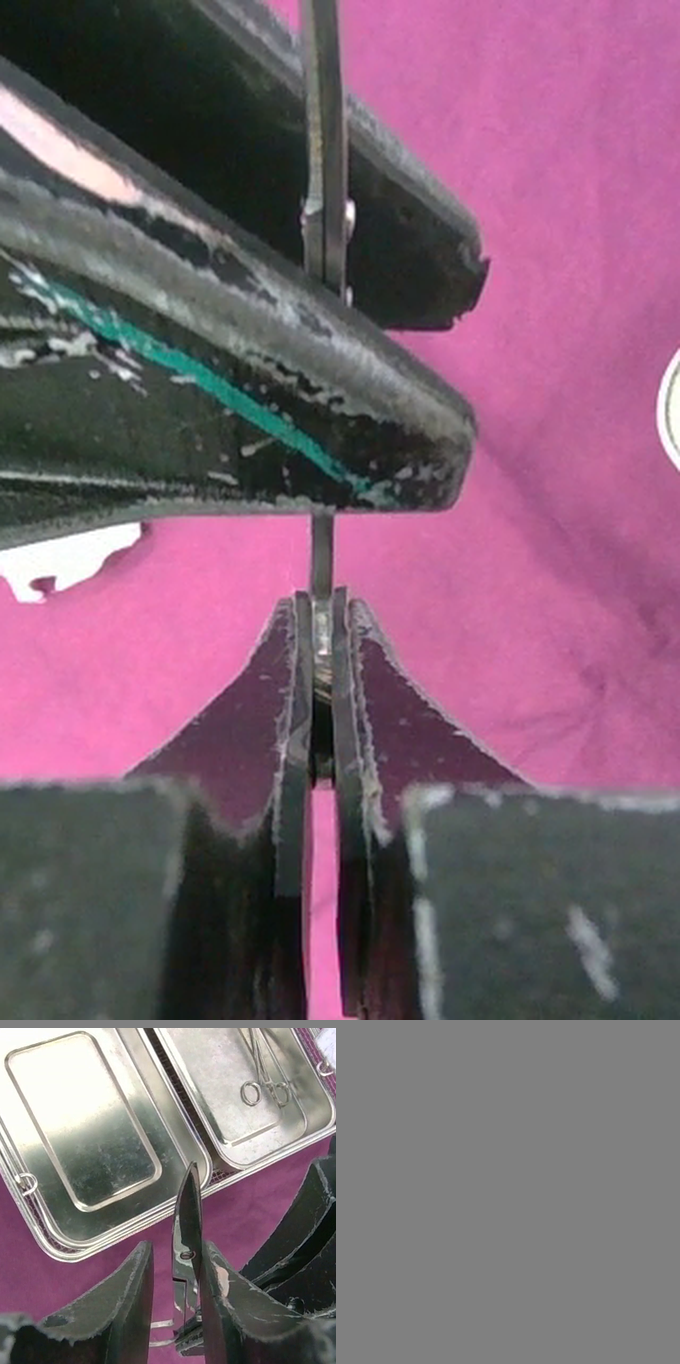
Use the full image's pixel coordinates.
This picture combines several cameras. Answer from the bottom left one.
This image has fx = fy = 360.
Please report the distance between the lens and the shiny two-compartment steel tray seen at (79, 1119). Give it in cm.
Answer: 36
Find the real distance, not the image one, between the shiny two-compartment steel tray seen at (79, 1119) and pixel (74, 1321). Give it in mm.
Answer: 314
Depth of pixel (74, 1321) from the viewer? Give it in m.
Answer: 0.07
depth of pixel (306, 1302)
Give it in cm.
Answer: 13
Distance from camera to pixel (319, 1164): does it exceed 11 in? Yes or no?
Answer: no
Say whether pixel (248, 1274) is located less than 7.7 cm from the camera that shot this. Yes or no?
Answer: no
